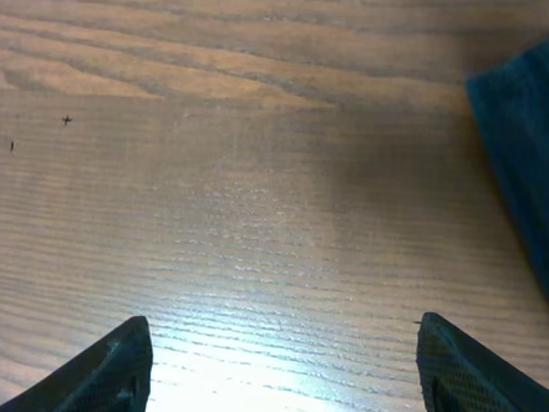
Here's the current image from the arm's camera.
Could you estimate how far point [135, 31] is from the camera (millimetres)?
Answer:
About 244 mm from the camera.
What depth does the camera see point [260, 62] at (millimetres)?
Answer:
I'd estimate 231 mm.
Quick one: depth of point [447, 276] (millimetres)?
Answer:
203 mm.
